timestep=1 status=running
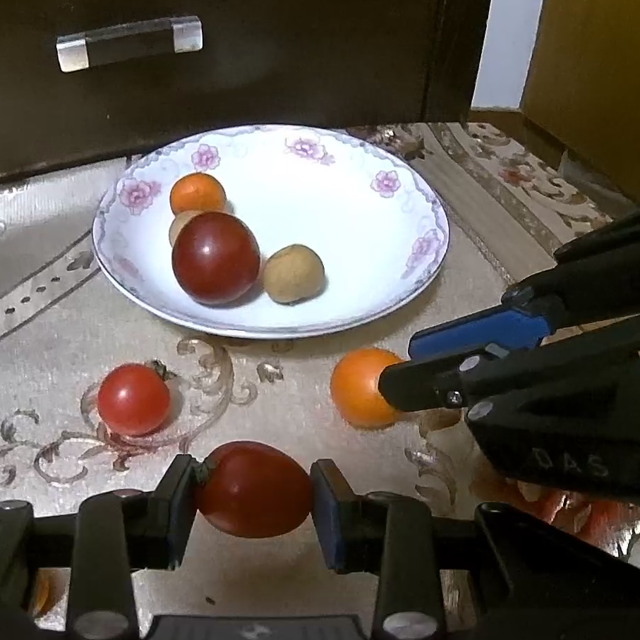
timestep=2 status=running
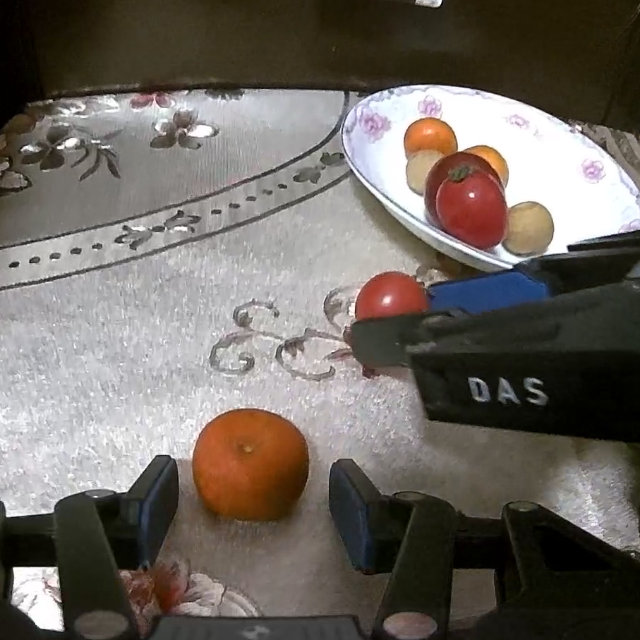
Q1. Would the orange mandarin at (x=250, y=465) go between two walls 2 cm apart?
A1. No.

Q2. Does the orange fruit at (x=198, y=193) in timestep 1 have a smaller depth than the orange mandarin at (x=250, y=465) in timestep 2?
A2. No.

